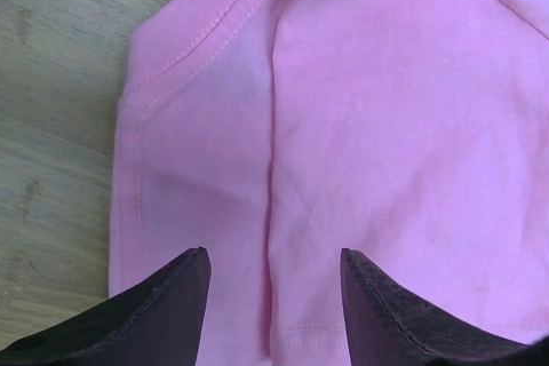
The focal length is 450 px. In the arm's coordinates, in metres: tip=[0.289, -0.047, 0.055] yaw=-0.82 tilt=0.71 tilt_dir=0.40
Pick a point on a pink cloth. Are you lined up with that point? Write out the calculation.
Pink cloth: at (423, 98)
Going straight down, the gripper lands at: (247, 224)
Error right in the image ~ 0.079 m
Error up in the image ~ 0.051 m
Image right, in the arm's axes = (cos(yaw), sin(yaw)) = (cos(-0.82), sin(-0.82)) = (0.682, -0.731)
Image up, in the arm's axes = (-sin(yaw), cos(yaw)) = (0.731, 0.682)
Move = error right * image right + error up * image up = 0.079 * (0.682, -0.731) + 0.051 * (0.731, 0.682) = (0.091, -0.023) m
Target = tip + move = (0.289, -0.047) + (0.091, -0.023) = (0.380, -0.070) m
Length of the move = sqrt(0.091**2 + (-0.023)**2) = 0.094 m
Lined up (within 0.02 m)? 0.094 >= 0.02, so no
